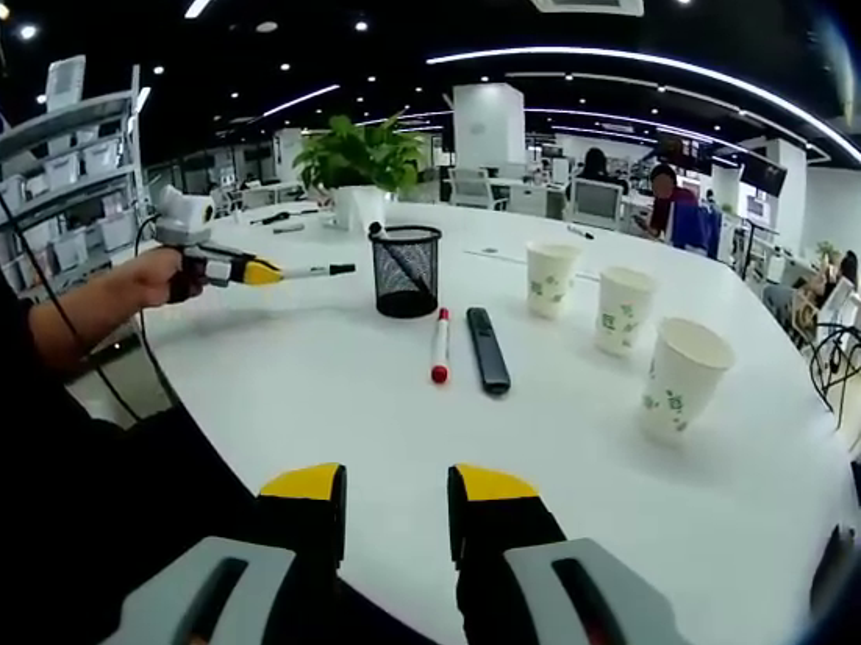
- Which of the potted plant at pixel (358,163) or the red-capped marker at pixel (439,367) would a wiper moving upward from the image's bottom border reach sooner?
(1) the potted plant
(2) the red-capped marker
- (2)
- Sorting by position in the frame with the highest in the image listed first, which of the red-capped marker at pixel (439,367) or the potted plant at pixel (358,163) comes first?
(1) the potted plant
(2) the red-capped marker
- (1)
